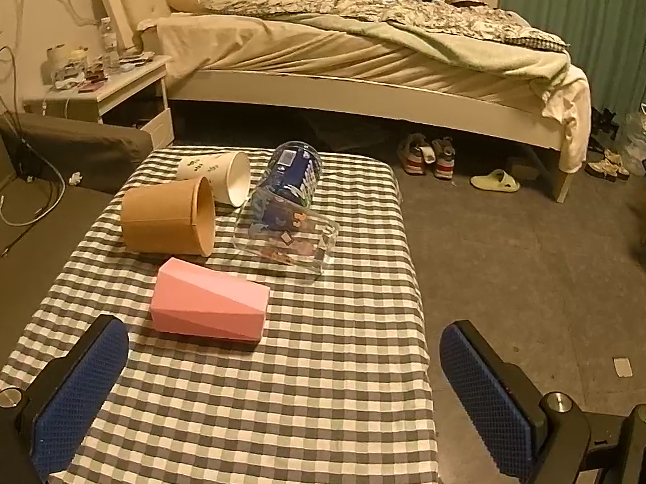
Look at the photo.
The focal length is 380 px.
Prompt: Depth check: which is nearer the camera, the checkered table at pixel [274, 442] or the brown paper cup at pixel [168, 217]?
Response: the checkered table

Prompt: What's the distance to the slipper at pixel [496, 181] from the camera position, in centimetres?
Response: 145.4 cm

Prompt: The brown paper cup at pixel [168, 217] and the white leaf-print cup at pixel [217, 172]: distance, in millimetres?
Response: 107 mm

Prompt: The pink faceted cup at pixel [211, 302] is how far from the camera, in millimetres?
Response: 297 mm

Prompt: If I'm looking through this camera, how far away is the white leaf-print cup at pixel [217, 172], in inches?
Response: 17.7 in

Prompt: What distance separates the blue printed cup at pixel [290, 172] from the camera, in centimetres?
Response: 43.6 cm

